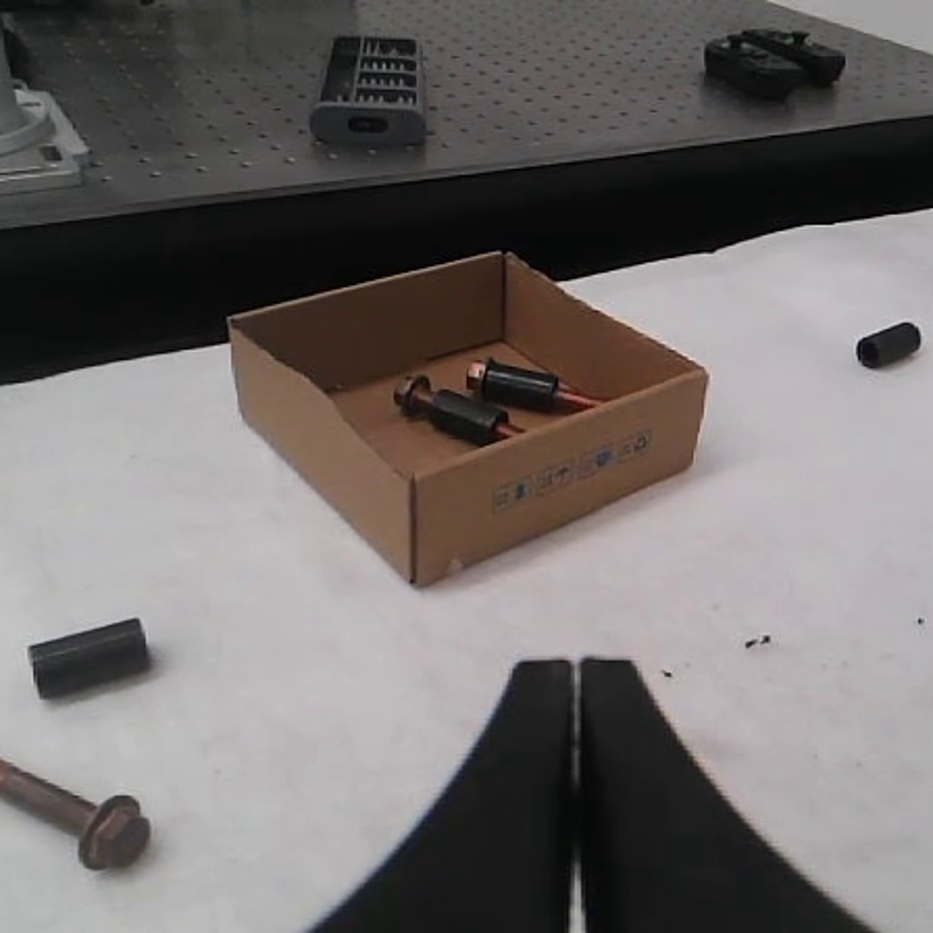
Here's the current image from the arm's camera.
Q1. Quick one: is the cardboard box under 30 cm wide? Reply YES or NO.
A1. YES

Q2. Is the cardboard box nearer the camera than the bolt at pixel (113, 831), or is it the reverse? Use a full sentence.
A2. Looking at the cardboard box and the bolt at pixel (113, 831), the camera sits closer to the bolt.

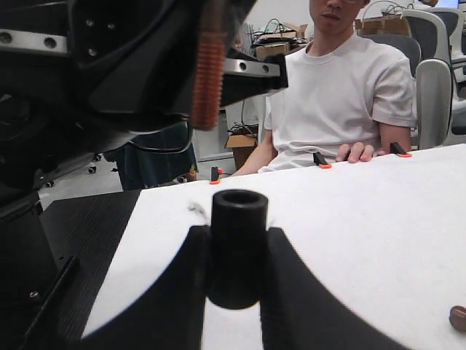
Q3. Is the bolt at pixel (455, 321) nearer the camera than the white shirt at pixel (357, 87), or is it the reverse? Use a full sentence.
A3. Looking at the bolt at pixel (455, 321) and the white shirt at pixel (357, 87), the camera sits closer to the bolt.

